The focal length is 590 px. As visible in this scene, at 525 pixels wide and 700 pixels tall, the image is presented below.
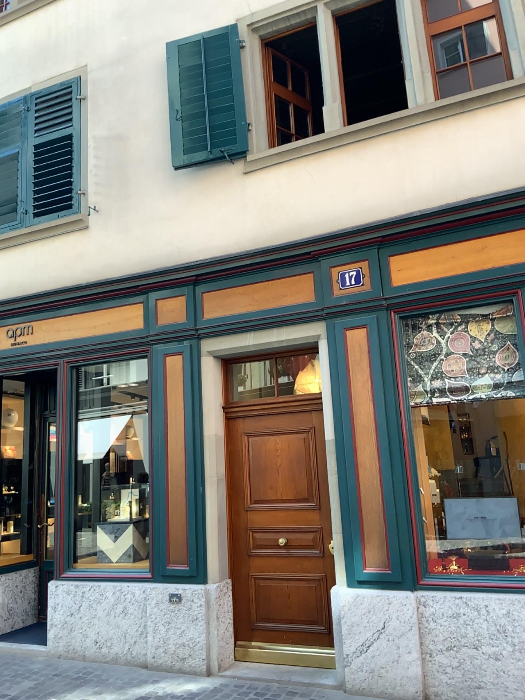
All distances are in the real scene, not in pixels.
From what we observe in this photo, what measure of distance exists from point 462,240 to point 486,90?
1.22 meters

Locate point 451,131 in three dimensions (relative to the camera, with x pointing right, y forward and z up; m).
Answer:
(1.49, 4.64, 1.72)

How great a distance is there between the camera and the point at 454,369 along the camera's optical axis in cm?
453

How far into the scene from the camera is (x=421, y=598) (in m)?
4.17

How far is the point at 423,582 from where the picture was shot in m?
4.20

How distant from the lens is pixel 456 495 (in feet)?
15.2

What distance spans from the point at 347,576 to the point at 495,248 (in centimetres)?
270

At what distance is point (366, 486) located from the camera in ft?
14.7

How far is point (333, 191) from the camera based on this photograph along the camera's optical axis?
16.3 feet

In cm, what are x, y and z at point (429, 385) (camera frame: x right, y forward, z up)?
(130, 457, -29)

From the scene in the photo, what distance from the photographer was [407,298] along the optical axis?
15.1 ft

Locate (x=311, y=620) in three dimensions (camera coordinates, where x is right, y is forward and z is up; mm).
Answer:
(397, 4824, -2250)

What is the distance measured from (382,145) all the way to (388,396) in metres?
2.09

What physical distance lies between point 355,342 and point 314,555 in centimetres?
182

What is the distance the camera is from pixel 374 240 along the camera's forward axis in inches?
186

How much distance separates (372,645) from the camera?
13.9ft
